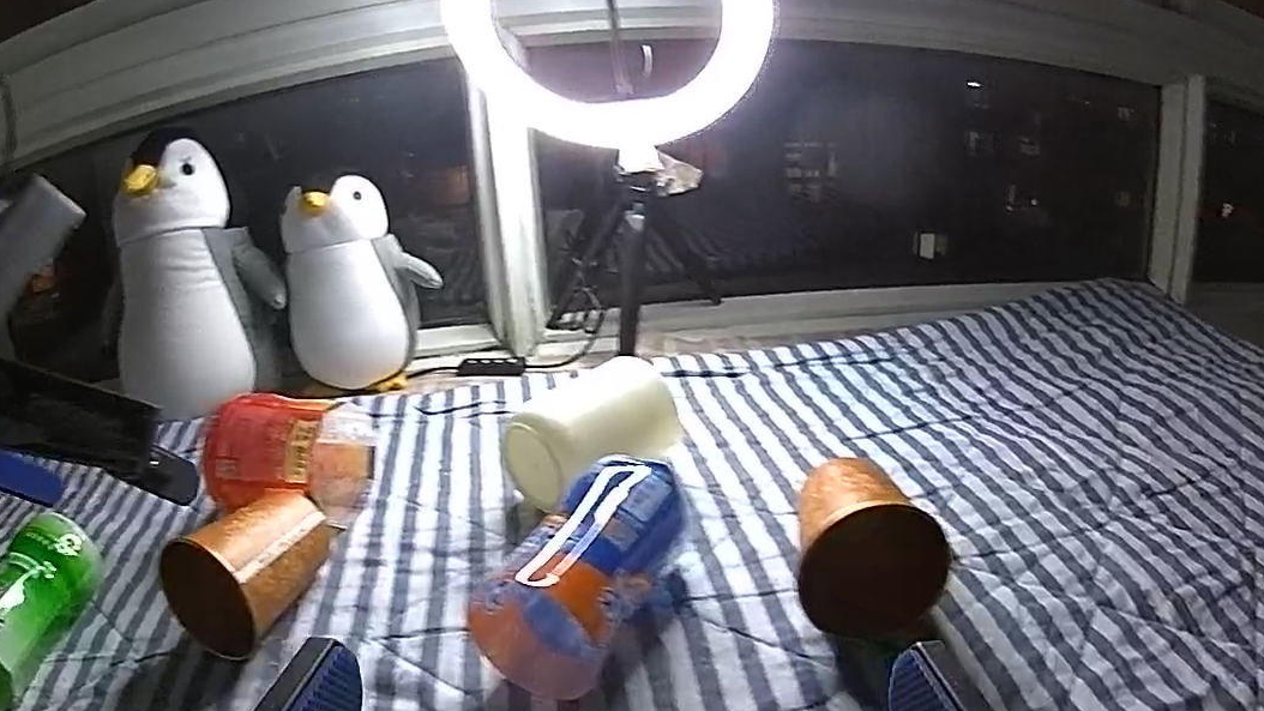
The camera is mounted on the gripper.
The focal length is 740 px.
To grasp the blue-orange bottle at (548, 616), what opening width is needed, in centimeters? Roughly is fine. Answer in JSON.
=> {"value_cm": 6}
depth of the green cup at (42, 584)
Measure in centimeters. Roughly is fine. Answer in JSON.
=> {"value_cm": 32}
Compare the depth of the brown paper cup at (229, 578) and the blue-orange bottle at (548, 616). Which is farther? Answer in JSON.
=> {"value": "brown paper cup"}
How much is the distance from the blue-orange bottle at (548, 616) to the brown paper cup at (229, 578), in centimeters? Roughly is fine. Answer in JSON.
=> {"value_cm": 18}
